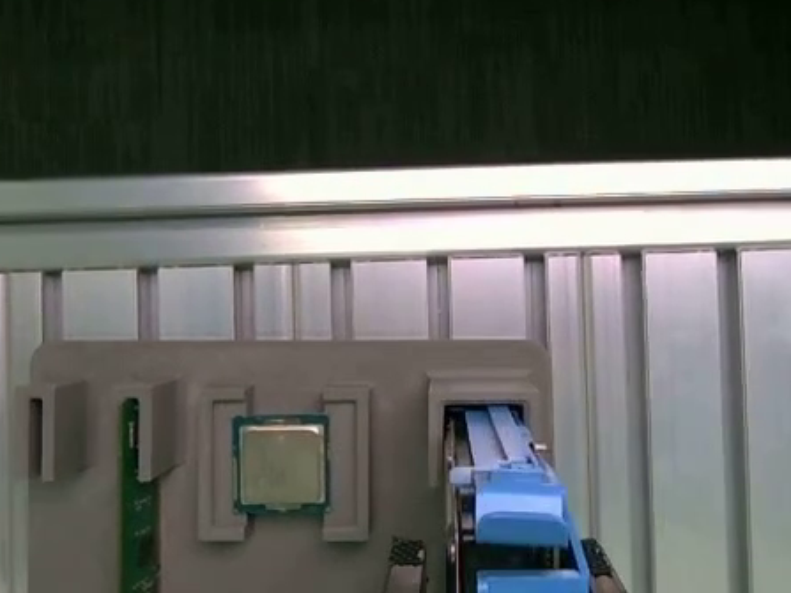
Looking at the picture, what's the actual width of the square silver chip?
a: 4 centimeters
b: 2 centimeters
c: 5 centimeters
a

Checking: how far is the square silver chip located at (280, 464) from the blue carrier located at (514, 539)?
a: 15 centimeters
b: 27 centimeters
a

Work out which of the green memory stick and the blue carrier is closer to the camera.
a: the blue carrier
b: the green memory stick
a

